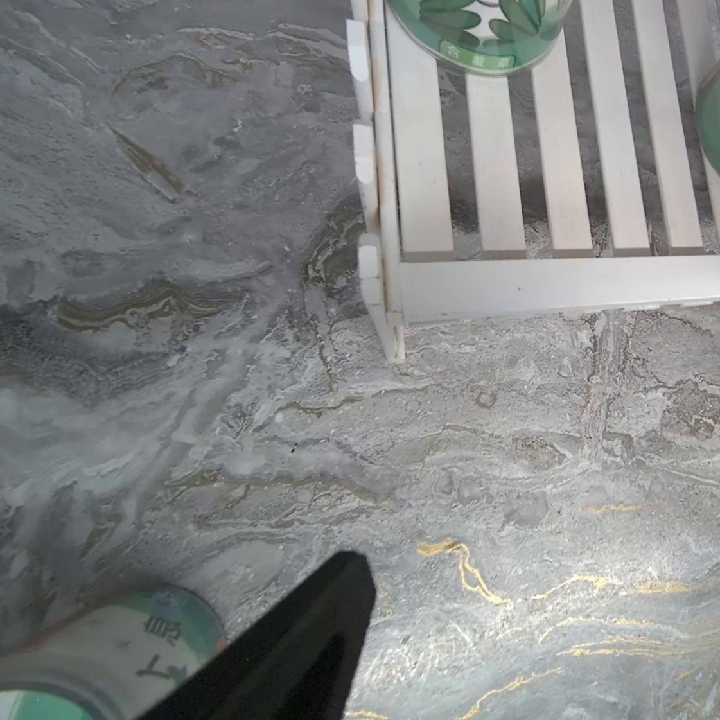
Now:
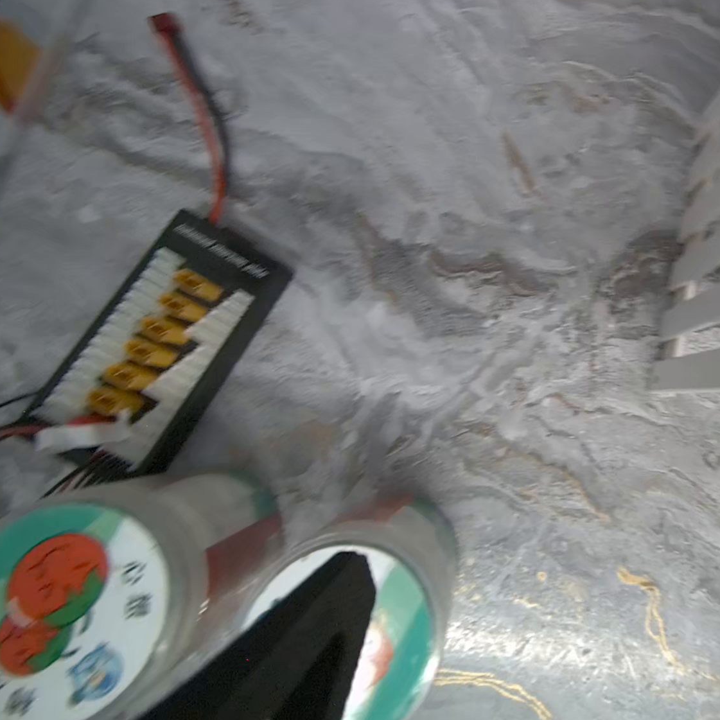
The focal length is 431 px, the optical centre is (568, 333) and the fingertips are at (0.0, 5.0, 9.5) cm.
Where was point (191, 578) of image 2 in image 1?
out of view
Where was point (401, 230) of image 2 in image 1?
[4, 292]
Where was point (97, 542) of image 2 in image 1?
out of view
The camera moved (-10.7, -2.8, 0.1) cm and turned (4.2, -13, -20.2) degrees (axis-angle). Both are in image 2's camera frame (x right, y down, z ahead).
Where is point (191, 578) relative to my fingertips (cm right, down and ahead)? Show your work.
Match in image 1: out of view, so can't triangulate
Depth by eye ≈ 17.4 cm
Right of the camera ≈ -15.2 cm
Down from the camera ≈ 9.3 cm
Offset = (right, down, depth) - fingertips = (-15.2, 9.3, 17.4) - (0.0, 5.0, 9.5) = (-15.2, 4.3, 7.9) cm
Would closing now pinch that exact spot? no
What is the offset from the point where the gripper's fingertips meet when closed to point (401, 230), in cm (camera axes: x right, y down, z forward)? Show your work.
Match in image 1: (4, 292)
Lens distortion: small
Corrected for the turn = (4, 292) rotated by (-4.2, 13, 20.2) degrees = (246, 193)
Parallax in x = 246 - 401 = -155 px
Pixels from centre = 246 - 568 = -322 px
Depth = (focal length * move right - pixels from centre * move ahead) / parallax = (431 * (-10.7) - (-322) * 0.1) / (-155) = (-4611.7 - (-32.2)) / (-155) = -4579.5 / (-155) = 29.5 cm
Right of the camera ≈ -11.4 cm
Down from the camera ≈ -6.6 cm
Offset = (right, down, depth) - fingertips = (-11.4, -6.6, 29.5) - (0.0, 5.0, 9.5) = (-11.4, -11.6, 20.0) cm
Would closing now pinch that exact spot? no
